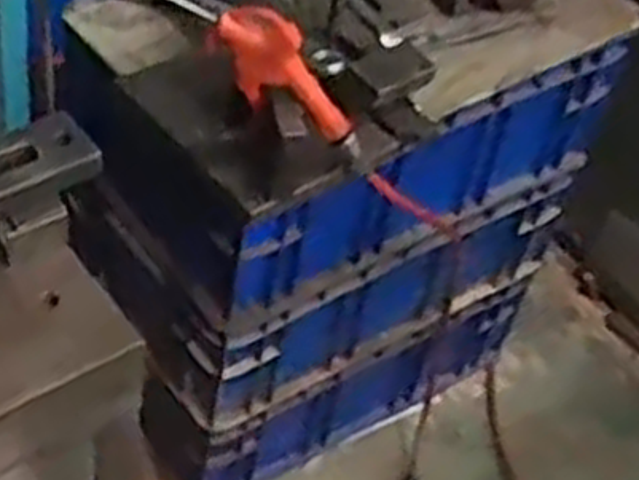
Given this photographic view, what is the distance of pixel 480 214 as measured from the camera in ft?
4.094

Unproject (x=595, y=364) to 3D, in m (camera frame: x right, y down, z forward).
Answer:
(0.339, 0.160, 1.547)

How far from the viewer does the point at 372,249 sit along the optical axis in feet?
3.754

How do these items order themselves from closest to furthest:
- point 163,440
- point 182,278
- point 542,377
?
point 182,278
point 163,440
point 542,377

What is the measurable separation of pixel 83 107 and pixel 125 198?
0.329 feet

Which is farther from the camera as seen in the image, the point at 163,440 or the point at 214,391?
the point at 163,440

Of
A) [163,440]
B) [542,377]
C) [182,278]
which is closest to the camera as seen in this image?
[182,278]

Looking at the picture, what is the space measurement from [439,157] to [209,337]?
10.73 inches

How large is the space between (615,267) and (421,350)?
317 millimetres

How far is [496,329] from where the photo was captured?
1.444 m

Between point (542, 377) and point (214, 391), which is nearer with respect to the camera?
point (214, 391)

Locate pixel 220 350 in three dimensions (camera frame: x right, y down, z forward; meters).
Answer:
(-0.096, 0.107, 1.114)

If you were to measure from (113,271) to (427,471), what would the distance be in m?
0.509

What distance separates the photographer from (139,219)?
3.622 ft

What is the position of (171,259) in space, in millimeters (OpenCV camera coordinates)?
(-143, 18, 1099)

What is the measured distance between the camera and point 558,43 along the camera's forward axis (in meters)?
1.177

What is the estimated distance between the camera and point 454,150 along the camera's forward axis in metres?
1.117

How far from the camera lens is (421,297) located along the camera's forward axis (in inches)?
51.37

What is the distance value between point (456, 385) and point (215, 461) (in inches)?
13.87

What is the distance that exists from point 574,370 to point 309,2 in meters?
0.675

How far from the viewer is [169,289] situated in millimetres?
1128

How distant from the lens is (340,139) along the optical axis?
93.8 centimetres
